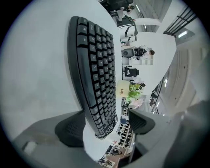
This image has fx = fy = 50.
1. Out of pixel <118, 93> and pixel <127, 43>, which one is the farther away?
pixel <127, 43>
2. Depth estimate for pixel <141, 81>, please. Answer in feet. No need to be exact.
9 ft, roughly.
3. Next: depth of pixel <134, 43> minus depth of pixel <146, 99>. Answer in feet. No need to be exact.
Depth difference is -6 ft.
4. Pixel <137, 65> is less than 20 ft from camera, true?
Yes
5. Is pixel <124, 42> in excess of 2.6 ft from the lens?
Yes
